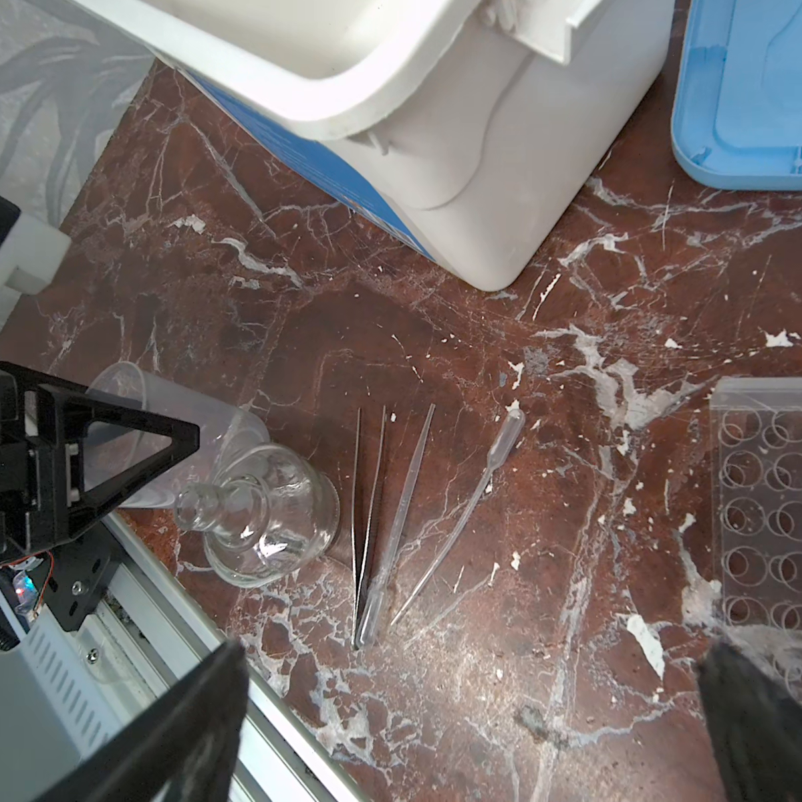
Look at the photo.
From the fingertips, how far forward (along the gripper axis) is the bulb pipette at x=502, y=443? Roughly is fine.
17 cm
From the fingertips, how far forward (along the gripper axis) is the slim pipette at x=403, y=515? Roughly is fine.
16 cm
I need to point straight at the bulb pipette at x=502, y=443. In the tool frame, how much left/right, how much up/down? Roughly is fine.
right: 2 cm; down: 5 cm
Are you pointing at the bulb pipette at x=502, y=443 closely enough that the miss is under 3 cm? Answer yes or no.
no
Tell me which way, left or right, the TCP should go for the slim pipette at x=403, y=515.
left
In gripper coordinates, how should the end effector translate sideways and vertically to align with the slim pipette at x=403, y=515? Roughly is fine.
left: 4 cm; down: 10 cm
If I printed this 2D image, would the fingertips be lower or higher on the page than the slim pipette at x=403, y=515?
lower
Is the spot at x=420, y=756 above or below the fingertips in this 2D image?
below
